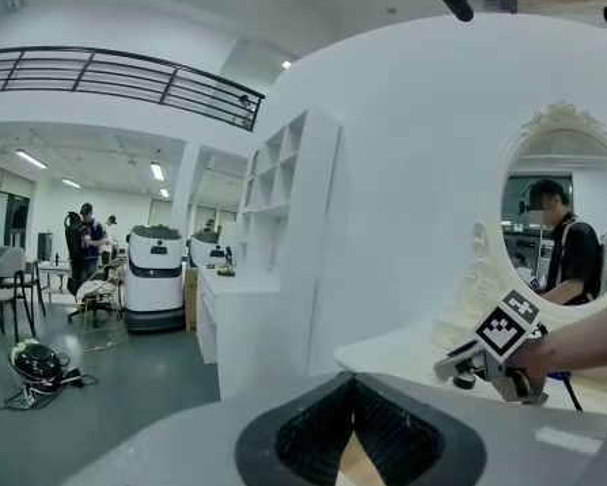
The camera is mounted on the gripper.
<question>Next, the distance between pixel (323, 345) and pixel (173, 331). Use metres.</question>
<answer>1.75</answer>
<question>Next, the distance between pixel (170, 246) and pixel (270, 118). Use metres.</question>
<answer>2.11</answer>
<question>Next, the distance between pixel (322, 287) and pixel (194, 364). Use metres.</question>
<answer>1.26</answer>
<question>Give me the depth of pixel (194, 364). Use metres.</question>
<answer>1.45</answer>
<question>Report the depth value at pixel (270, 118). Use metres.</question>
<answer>2.78</answer>
